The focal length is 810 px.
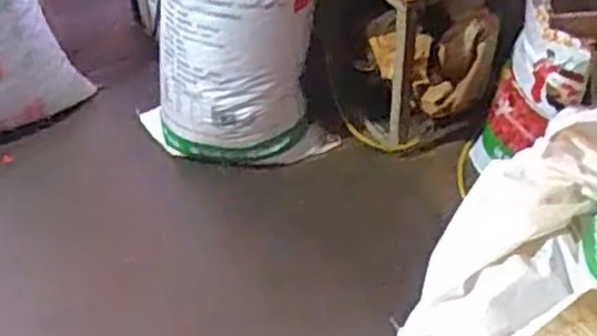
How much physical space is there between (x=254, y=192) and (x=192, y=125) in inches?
8.57

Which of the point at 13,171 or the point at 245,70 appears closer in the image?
the point at 245,70

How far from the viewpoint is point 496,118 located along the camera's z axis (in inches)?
63.30

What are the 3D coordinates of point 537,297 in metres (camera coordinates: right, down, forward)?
(0.272, 0.147, 0.954)

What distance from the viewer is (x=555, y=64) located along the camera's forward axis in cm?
141.8

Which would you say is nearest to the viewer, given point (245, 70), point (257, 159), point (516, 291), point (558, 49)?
point (516, 291)

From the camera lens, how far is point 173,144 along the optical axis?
5.688 ft

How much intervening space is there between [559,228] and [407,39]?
0.668 meters

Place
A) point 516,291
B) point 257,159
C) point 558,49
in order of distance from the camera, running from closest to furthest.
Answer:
point 516,291, point 558,49, point 257,159

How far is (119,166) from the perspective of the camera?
1.776 meters

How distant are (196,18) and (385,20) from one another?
1.210 ft

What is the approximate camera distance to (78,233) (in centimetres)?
179.1

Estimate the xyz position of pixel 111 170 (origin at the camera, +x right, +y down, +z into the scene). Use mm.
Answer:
(-420, 4, 1789)

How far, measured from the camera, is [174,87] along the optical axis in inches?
66.18

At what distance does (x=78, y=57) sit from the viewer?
2.124m

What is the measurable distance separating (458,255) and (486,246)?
3.4 centimetres

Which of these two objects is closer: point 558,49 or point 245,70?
point 558,49

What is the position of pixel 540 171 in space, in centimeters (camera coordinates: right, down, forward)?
(31.1, 0.3, 106.6)

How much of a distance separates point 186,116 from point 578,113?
2.775 feet

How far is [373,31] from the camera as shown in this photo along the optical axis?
5.253ft

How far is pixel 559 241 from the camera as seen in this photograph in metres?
0.994

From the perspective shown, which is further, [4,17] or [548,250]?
[4,17]

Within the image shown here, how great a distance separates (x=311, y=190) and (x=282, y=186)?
6.3 centimetres
